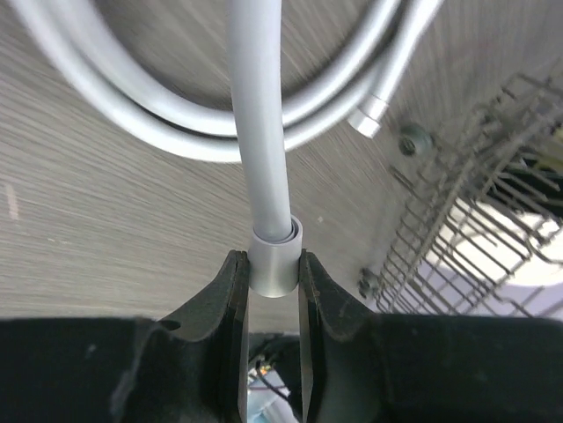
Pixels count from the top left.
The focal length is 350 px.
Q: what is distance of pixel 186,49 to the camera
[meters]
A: About 0.176 meters from the camera.
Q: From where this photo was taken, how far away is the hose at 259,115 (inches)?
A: Estimated at 3.7 inches.
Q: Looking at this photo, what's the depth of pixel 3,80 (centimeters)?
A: Roughly 14.0 centimeters from the viewpoint.
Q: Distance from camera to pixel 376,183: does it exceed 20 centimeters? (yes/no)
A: yes
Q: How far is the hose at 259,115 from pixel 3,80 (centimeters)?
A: Estimated: 12.1 centimeters.
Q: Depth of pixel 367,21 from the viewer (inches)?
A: 8.9 inches, roughly.
